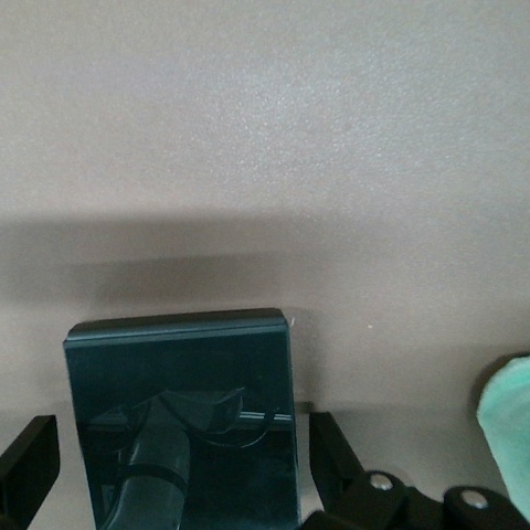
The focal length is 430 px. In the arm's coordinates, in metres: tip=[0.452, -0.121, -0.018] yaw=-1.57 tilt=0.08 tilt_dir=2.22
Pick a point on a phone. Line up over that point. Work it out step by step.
Phone: at (182, 387)
Spot straight below the gripper: (184, 422)
Gap right in the image ≈ 0.003 m
Gap up in the image ≈ 0.027 m
Image right, in the arm's axes = (cos(yaw), sin(yaw)) = (cos(-1.57), sin(-1.57)) = (0.001, -1.000)
Image up, in the arm's axes = (-sin(yaw), cos(yaw)) = (1.000, 0.001)
Move = gap right × image right + gap up × image up = 0.003 × (0.001, -1.000) + 0.027 × (1.000, 0.001) = (0.027, -0.003) m
Target = tip + move = (0.452, -0.121) + (0.027, -0.003) = (0.479, -0.124) m
Length of the move = √(0.027² + (-0.003)²) = 0.027 m
Lined up already (within 0.02 m)? 0.027 ≥ 0.02, so no
